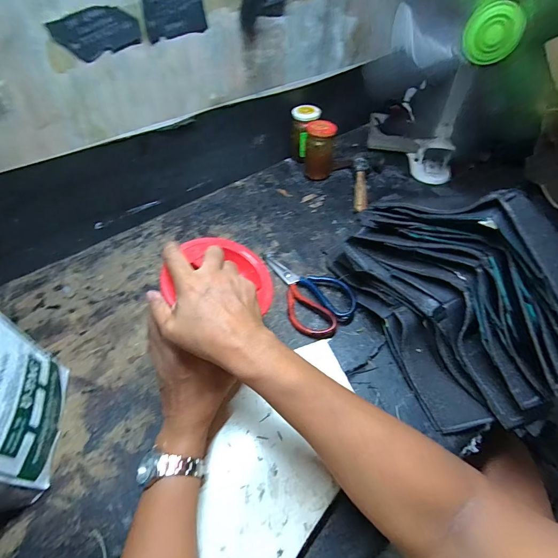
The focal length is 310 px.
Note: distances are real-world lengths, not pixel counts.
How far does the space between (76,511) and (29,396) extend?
13.3 cm

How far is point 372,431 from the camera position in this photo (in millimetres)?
246

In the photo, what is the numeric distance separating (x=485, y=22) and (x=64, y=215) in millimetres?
753

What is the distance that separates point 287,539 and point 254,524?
0.033 m

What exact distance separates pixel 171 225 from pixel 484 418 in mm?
586

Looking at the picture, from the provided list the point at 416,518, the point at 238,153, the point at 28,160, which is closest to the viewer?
the point at 416,518

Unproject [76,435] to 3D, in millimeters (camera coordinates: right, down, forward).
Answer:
(-245, 190, 375)

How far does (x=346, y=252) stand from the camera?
0.461m

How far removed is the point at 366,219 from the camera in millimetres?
466

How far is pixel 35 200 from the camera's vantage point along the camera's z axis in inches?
21.12

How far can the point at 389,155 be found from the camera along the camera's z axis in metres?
0.748

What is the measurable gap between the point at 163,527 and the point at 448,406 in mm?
334

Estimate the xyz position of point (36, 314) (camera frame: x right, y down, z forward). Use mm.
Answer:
(-382, 55, 488)

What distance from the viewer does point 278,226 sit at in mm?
610

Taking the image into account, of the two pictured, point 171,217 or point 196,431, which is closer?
point 196,431

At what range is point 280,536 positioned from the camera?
296 millimetres

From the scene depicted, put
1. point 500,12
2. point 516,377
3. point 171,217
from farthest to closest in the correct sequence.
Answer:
point 171,217 → point 500,12 → point 516,377

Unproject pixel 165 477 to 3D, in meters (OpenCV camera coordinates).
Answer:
(-0.106, 0.185, 0.289)

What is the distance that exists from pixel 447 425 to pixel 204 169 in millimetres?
637

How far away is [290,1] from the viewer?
0.572m

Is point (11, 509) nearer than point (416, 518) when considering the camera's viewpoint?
No

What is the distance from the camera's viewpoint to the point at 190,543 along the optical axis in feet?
0.901

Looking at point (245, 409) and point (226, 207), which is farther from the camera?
point (226, 207)
